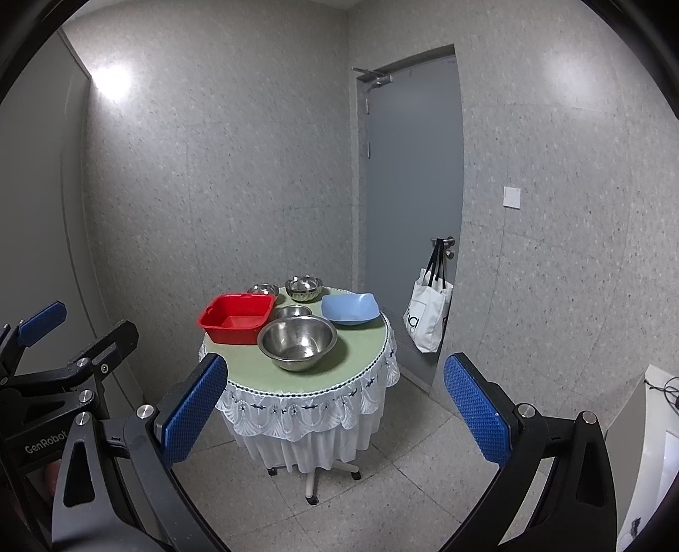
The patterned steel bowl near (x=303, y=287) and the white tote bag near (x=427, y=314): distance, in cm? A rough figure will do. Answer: Around 75 centimeters, point to point.
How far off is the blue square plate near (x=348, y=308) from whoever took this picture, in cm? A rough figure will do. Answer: I'd estimate 89 centimeters.
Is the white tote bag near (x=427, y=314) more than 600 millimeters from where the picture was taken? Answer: yes
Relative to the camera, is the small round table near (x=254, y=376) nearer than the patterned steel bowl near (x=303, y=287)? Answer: yes
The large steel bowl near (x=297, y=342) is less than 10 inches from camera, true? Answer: no
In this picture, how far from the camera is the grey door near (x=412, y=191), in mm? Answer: Somewhere near 1452 millimeters.
